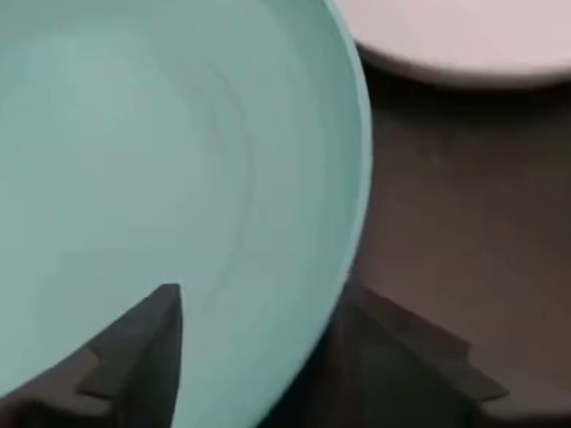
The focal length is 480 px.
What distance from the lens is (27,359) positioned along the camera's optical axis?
0.153 metres

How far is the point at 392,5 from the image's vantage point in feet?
0.671

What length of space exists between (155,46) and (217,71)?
0.105 ft

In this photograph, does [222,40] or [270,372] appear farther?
[222,40]

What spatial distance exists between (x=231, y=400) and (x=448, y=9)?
17.0cm

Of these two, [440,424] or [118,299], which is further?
[118,299]

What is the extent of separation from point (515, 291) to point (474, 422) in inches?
4.38

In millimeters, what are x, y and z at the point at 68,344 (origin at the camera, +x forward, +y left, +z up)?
(154, 75, -45)

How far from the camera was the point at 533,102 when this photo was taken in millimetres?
188

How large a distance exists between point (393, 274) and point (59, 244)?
0.122m

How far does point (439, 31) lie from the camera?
195 mm

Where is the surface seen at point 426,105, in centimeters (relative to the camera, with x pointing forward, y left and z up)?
(19.1, -5.2, 4.1)

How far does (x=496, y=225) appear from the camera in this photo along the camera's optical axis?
0.570 ft

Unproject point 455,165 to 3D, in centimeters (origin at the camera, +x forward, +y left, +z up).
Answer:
(18.2, -6.0, 1.7)

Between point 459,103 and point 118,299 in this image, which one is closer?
point 118,299

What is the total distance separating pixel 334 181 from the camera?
5.97 inches

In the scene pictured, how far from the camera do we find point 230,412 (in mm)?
128

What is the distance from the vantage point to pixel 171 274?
0.160 m

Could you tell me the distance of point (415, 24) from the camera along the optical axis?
19.7cm

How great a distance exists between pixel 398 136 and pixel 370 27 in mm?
46

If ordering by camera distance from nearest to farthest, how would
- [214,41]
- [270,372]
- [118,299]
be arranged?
[270,372], [118,299], [214,41]

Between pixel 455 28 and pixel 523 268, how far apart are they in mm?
94

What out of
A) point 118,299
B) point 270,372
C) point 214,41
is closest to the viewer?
point 270,372
